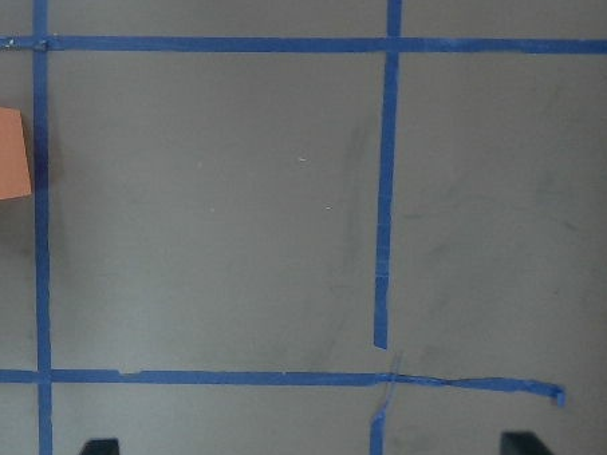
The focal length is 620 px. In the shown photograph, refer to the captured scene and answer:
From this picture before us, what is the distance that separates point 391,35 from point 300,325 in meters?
0.212

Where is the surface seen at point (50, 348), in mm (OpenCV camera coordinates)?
(-183, 88, 439)

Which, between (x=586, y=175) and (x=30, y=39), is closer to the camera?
(x=30, y=39)

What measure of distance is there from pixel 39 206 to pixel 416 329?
0.282 metres

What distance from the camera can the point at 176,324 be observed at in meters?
0.443

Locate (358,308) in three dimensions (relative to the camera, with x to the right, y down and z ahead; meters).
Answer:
(0.039, 0.058, 0.449)

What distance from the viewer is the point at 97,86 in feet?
1.382

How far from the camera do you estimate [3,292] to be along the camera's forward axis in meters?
0.433

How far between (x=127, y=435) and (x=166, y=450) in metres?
0.031

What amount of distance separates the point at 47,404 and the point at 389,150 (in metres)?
0.307

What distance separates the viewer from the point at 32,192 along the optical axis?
0.426 m

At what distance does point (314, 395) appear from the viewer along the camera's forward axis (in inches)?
17.90

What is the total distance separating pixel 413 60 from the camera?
1.415 feet

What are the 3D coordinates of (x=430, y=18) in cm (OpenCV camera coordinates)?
(8.6, -14.2, 42.8)

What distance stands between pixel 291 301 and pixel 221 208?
0.084m

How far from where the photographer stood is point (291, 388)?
0.453 meters

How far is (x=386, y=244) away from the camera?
0.445 metres

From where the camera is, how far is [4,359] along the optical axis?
438 millimetres

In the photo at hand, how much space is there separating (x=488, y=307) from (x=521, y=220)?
0.066 m

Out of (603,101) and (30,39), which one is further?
(603,101)
